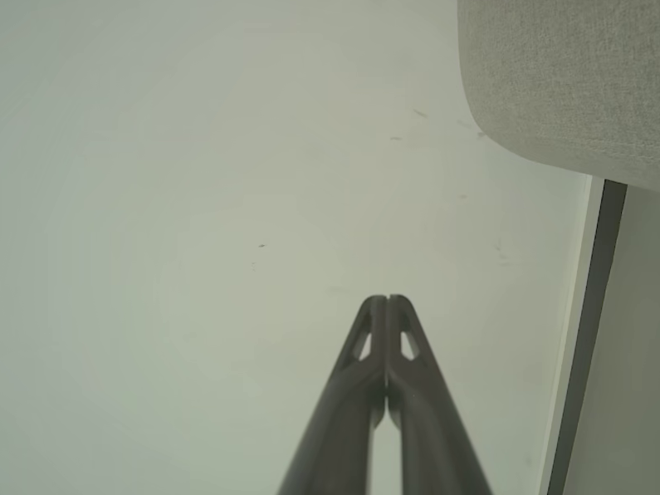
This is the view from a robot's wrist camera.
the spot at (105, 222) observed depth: 24.9 inches
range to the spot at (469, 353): 26.8 inches
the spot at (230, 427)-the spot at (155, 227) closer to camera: The spot at (155, 227)
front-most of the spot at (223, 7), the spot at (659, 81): The spot at (659, 81)
